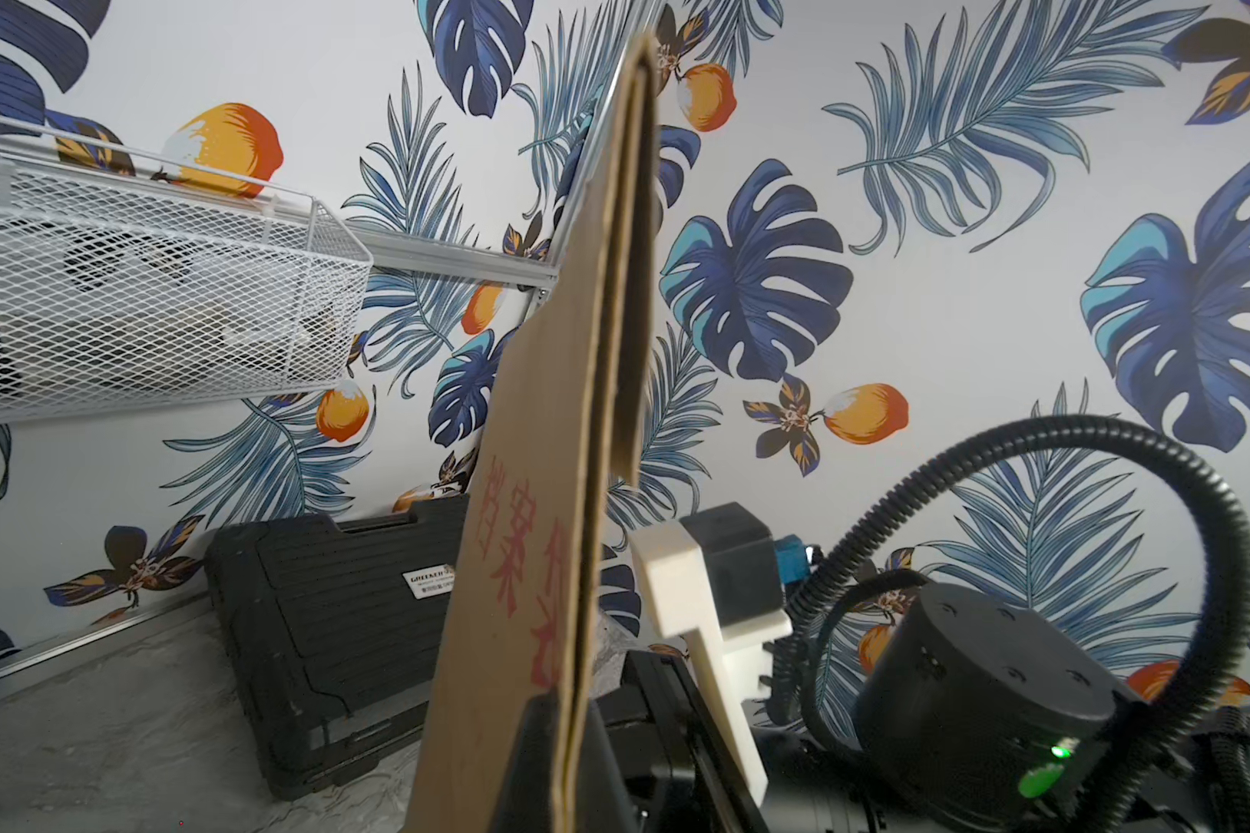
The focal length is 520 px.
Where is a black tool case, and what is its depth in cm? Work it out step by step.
Location: (328, 596)
Opposite edges: (334, 521), (368, 771)
Apparent span = √((368 − 334)² + (771 − 521)²) = 252 px
Real span ≈ 26.3 cm
Distance = focal length × real span / apparent span = 520 × 26.3 / 252 = 54.3 cm
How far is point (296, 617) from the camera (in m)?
0.503
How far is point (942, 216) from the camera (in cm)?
58.2
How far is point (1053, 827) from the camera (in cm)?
17.6
